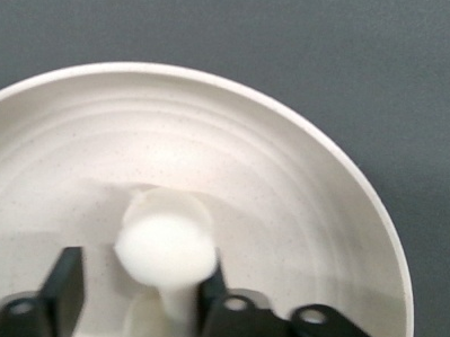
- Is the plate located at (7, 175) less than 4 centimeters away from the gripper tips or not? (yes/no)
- No
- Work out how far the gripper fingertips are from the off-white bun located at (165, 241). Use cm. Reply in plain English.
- Measured at the fingertips, my distance to the off-white bun located at (165, 241) is 4.3 centimeters.
